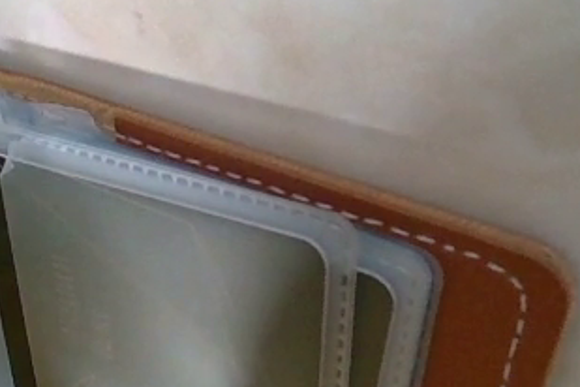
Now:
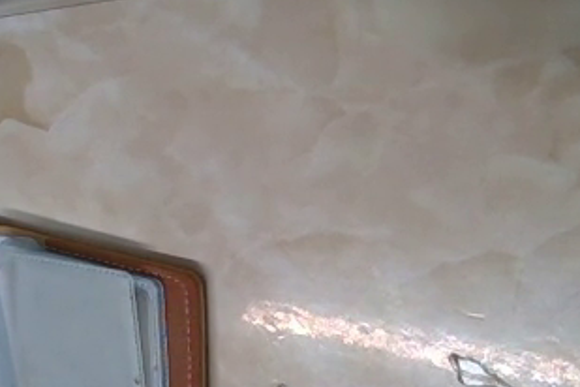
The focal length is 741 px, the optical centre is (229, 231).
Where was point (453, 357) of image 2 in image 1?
out of view
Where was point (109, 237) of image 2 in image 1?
[279, 126]
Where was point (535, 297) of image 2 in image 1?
out of view
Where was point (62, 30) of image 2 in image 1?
out of view
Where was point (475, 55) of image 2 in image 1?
out of view
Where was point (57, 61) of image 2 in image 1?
out of view
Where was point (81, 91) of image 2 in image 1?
out of view
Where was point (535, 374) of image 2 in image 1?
out of view
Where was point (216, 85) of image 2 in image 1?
out of view
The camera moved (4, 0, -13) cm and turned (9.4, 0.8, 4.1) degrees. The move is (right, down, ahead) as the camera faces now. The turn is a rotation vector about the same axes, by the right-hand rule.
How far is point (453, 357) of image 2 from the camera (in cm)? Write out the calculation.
In image 1: out of view, so can't triangulate
Estimated depth ≈ 17.2 cm
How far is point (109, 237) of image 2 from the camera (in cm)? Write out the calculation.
In image 1: (279, 126)
Lens distortion: small
With the camera's turn undone = (279, 126) rotated by (-9.4, -0.8, -4.1) degrees = (265, 245)
Shift in x = 265 - 109 = 156 px
Pixels from centre = 265 - 229 = 36 px
Depth = (focal length · move right - pixels from centre · move ahead) / shift = (741 · 4 - 36 · (-13)) / 156 = (2964 - (-468)) / 156 = 3432 / 156 = 22.0 cm
